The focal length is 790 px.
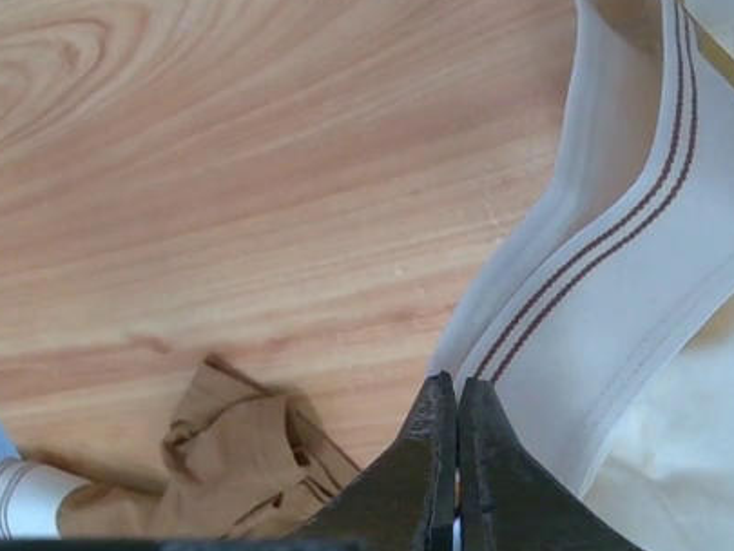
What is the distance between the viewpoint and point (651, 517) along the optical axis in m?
0.170

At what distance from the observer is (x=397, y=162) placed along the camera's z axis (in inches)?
10.00

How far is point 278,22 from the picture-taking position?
25.1 cm

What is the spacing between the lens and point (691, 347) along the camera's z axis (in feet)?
0.503

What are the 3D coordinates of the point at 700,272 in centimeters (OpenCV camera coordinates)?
(6.3, -0.1, 14.2)

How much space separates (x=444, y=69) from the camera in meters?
0.236

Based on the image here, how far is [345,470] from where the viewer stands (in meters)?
0.316

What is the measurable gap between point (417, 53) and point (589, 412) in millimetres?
132

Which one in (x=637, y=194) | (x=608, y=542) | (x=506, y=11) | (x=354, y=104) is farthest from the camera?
(x=354, y=104)

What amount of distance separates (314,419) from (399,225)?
0.095 metres

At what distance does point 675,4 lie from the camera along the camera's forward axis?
0.612 feet

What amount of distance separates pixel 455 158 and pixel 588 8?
0.224 feet

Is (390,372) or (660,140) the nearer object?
(660,140)

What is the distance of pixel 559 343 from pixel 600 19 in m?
0.091

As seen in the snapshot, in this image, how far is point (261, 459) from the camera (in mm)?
306

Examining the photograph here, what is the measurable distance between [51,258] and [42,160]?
0.042m

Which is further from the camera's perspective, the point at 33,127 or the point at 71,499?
the point at 71,499

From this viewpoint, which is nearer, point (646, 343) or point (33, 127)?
point (646, 343)

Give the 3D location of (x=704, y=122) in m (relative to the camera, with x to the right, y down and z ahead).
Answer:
(0.064, -0.029, 0.142)

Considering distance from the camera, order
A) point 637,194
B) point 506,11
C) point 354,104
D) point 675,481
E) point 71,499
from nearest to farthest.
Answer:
point 637,194 < point 675,481 < point 506,11 < point 354,104 < point 71,499

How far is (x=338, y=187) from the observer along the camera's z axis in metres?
0.267

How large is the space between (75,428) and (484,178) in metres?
0.234

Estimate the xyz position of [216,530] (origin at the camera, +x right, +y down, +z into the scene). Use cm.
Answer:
(-5.9, 10.1, 31.8)
